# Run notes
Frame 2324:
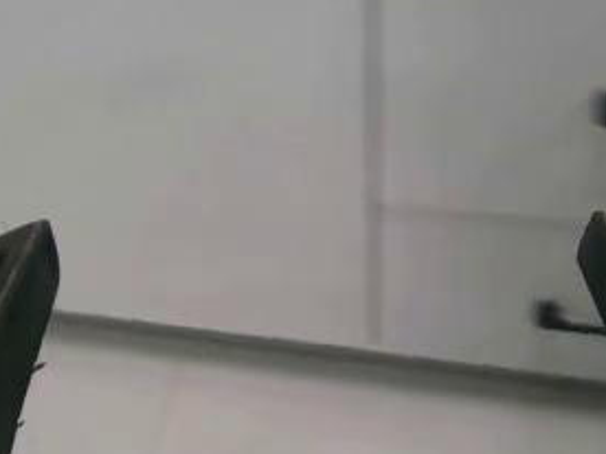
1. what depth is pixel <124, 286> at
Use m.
0.690 metres from the camera.
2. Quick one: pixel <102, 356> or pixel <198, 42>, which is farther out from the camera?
Pixel <102, 356> sits farther back.
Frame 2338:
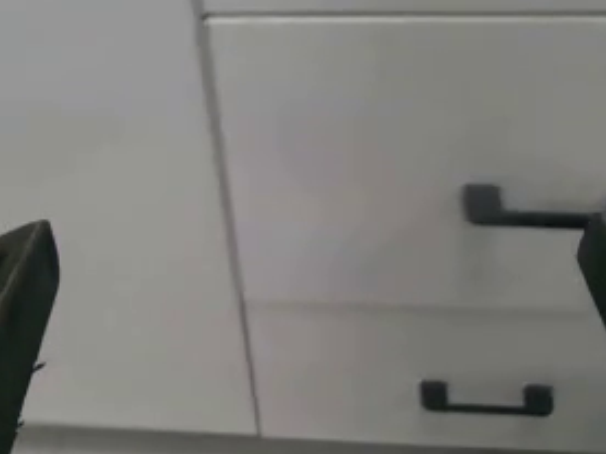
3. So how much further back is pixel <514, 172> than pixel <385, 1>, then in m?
0.056 metres, approximately.
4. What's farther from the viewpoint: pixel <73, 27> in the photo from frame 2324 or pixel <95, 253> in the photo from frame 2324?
Pixel <95, 253> in the photo from frame 2324 is further.
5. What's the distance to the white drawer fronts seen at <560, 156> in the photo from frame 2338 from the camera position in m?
The camera is 0.348 metres from the white drawer fronts seen at <560, 156> in the photo from frame 2338.
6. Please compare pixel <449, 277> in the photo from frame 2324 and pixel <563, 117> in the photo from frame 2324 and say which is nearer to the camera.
Looks like pixel <563, 117> in the photo from frame 2324.
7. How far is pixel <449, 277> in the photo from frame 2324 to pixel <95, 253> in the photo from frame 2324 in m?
Straight line: 0.319 metres.
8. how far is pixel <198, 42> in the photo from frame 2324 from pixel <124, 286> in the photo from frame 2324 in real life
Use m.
About 0.305 metres, straight-line.
